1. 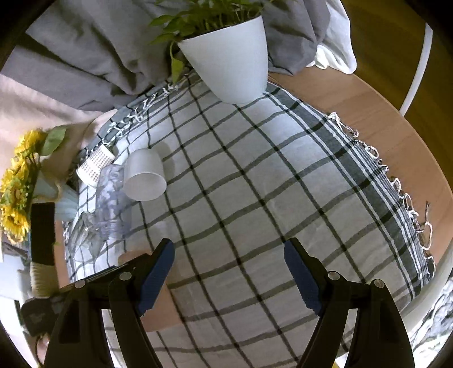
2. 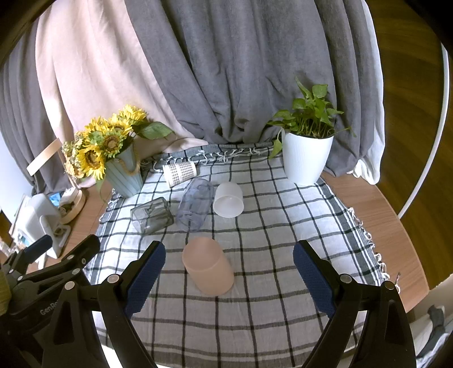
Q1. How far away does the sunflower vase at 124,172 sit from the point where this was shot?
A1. 45.3 cm

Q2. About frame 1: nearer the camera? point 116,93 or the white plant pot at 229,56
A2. The white plant pot at 229,56

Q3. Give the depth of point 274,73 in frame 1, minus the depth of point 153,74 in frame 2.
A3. -14.7 cm

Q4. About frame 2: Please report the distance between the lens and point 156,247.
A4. 10.3 cm

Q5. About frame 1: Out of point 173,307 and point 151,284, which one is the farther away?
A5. Point 173,307

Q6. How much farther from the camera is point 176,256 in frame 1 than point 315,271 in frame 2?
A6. 15.1 cm

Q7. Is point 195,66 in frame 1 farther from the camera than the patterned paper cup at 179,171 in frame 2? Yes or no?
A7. No

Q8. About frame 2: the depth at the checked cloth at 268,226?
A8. 38.4 cm

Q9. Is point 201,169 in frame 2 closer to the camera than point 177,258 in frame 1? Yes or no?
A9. No

